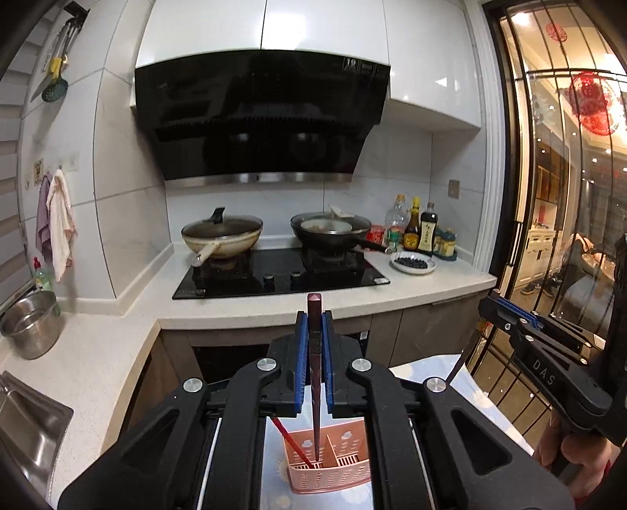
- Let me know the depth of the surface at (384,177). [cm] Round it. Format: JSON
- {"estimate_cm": 122}
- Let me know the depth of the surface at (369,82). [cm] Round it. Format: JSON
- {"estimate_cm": 67}
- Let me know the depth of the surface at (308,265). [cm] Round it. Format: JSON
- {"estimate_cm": 96}
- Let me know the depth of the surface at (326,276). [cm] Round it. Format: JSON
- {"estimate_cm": 89}
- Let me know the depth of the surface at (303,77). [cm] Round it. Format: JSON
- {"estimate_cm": 63}
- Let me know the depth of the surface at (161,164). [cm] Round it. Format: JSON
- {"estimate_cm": 84}
